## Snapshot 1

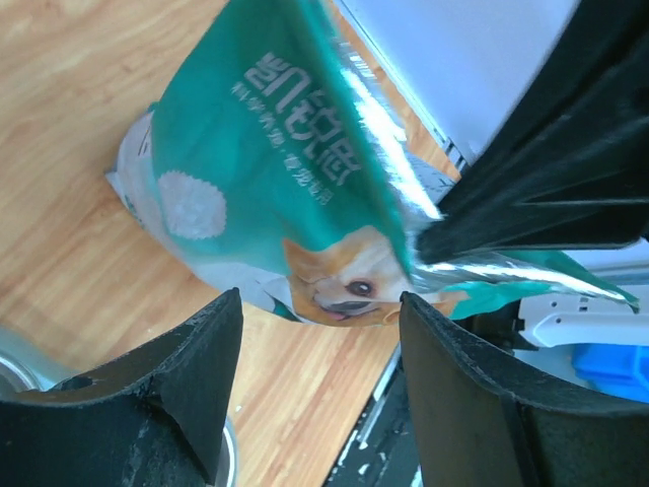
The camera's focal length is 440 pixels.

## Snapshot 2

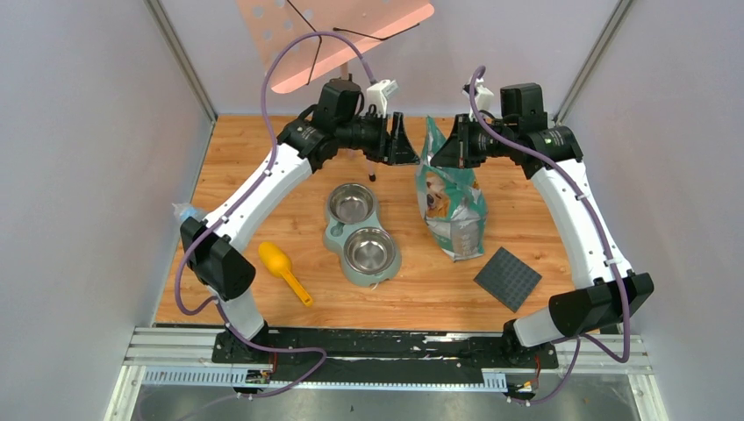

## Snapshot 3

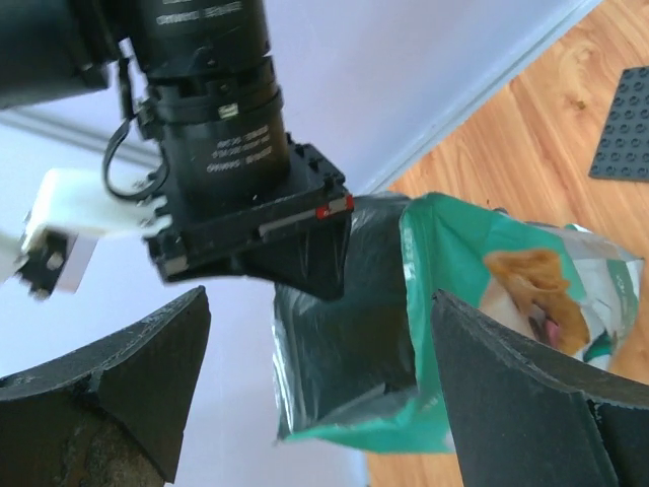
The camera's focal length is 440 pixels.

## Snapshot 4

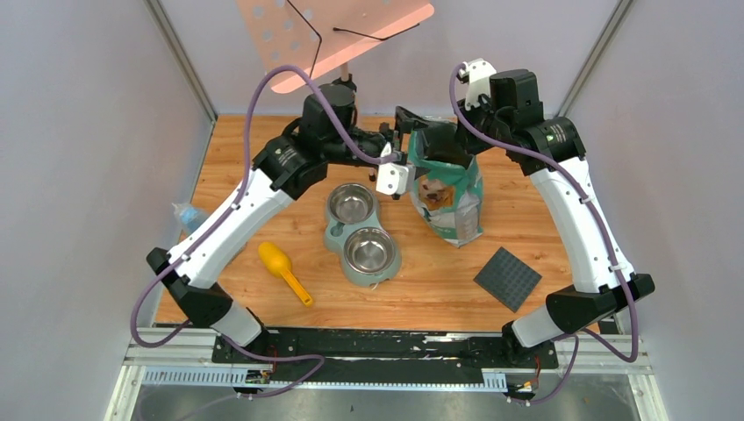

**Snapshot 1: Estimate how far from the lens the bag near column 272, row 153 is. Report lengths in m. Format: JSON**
{"answer_m": 0.168}

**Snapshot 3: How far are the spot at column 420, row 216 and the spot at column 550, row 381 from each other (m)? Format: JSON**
{"answer_m": 0.154}

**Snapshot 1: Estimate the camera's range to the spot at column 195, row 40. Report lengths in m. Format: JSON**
{"answer_m": 0.473}

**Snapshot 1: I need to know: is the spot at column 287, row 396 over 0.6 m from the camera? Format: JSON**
{"answer": false}

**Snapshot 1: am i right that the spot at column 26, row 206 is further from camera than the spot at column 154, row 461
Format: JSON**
{"answer": true}

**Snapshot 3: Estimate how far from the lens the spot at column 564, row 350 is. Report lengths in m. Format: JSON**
{"answer_m": 0.285}

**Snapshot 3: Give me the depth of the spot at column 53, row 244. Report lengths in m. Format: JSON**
{"answer_m": 0.190}

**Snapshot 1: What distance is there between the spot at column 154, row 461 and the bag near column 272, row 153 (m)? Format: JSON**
{"answer_m": 0.121}

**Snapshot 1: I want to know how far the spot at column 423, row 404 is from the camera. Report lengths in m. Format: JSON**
{"answer_m": 0.112}

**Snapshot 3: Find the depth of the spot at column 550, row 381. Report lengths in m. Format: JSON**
{"answer_m": 0.078}

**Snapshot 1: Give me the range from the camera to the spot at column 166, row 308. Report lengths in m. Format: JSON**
{"answer_m": 0.417}

